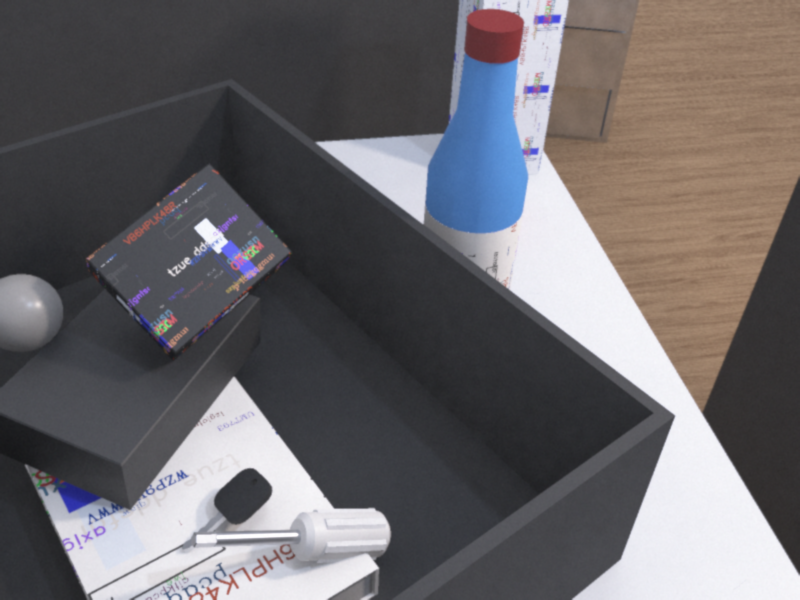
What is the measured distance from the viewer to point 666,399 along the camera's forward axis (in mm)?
561

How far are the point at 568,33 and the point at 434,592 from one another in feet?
5.328

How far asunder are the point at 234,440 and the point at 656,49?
86.56 inches

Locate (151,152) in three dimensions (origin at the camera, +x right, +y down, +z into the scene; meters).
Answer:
(-0.176, -0.104, 0.602)

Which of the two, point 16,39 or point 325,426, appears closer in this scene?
point 325,426

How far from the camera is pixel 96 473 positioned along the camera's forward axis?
436 millimetres

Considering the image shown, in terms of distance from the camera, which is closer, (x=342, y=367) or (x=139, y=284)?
(x=139, y=284)

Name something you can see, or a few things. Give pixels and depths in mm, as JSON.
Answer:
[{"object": "key", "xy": [238, 500], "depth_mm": 438}]

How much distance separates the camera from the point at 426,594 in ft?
1.044

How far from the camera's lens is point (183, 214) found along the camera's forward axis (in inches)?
18.34

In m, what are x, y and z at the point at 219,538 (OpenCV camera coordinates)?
(-0.083, 0.110, 0.393)

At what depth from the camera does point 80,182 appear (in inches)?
22.81

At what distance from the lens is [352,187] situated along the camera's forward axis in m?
0.528

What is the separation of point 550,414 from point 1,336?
0.969ft

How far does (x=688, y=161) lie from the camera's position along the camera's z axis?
1.934 m

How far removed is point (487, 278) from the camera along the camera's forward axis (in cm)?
45.9

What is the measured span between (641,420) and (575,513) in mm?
57

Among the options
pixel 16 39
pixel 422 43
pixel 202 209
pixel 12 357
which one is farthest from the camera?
pixel 422 43
